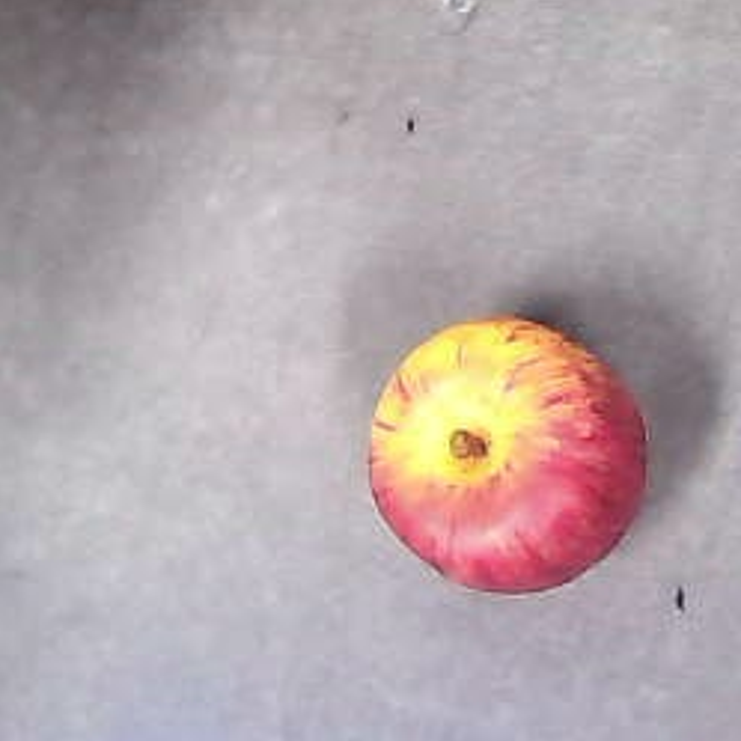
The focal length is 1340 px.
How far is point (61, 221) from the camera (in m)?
0.487
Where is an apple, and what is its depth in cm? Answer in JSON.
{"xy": [504, 432], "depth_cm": 34.1}
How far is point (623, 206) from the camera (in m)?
0.407
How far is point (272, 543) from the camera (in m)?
0.424
